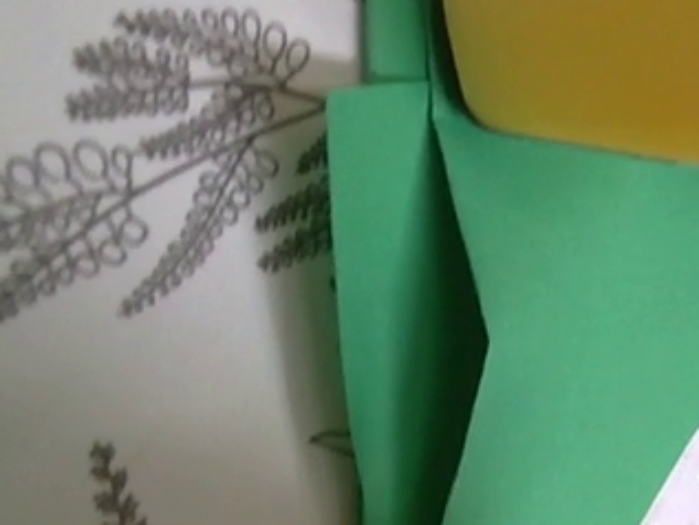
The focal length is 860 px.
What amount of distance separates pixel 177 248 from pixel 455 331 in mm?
28

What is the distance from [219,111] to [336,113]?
0.033 feet

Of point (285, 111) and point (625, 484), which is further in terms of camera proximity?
point (625, 484)

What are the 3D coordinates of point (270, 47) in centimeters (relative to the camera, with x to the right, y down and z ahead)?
(-0.6, -1.8, 7.6)

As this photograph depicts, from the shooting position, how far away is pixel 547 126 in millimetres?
74

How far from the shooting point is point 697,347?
10.3 cm

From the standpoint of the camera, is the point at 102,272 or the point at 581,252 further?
the point at 581,252

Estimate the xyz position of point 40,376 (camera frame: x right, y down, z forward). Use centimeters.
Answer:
(-2.3, 0.9, 6.7)

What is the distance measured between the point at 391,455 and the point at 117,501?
2.5 centimetres

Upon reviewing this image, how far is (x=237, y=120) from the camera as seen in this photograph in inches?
2.93

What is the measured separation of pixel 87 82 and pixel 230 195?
1.4 cm

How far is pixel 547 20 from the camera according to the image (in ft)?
0.232

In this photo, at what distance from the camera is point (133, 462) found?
0.233ft

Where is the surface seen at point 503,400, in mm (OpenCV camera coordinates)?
(16, 14, 87)

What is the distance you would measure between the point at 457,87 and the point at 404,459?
36 millimetres

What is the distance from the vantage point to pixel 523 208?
8.7cm

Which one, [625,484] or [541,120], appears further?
[625,484]

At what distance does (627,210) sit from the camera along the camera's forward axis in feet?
0.309

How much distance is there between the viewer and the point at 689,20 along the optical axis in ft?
0.200

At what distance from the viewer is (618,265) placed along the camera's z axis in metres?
0.094
